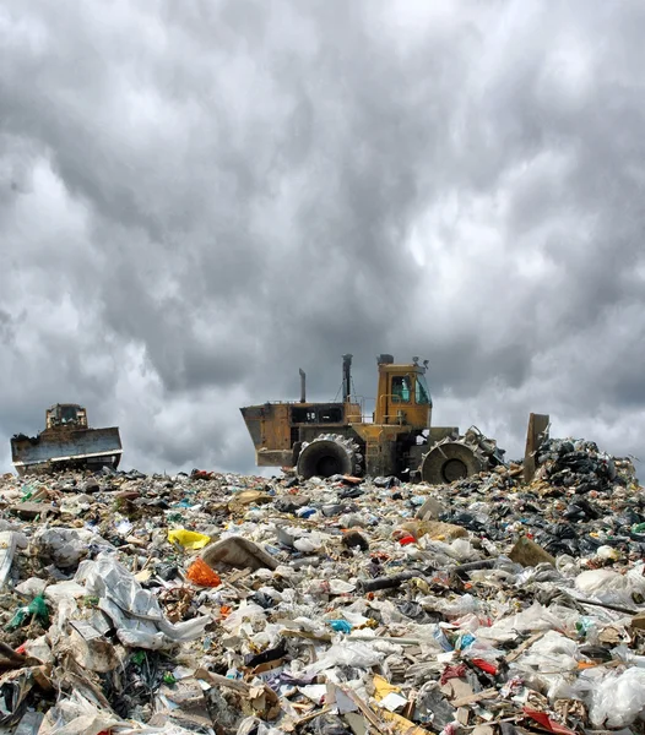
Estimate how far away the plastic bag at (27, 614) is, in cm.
395.5
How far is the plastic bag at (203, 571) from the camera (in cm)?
519.1
